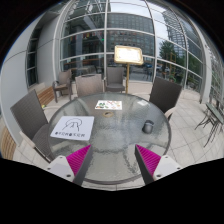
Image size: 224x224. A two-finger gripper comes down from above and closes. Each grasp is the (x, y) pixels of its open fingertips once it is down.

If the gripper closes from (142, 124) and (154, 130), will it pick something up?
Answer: Yes

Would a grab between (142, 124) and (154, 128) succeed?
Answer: Yes

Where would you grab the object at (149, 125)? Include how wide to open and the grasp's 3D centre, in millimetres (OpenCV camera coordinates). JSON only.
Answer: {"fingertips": [[142, 125], [153, 129]], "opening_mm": 77, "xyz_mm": [216, 93, 491]}

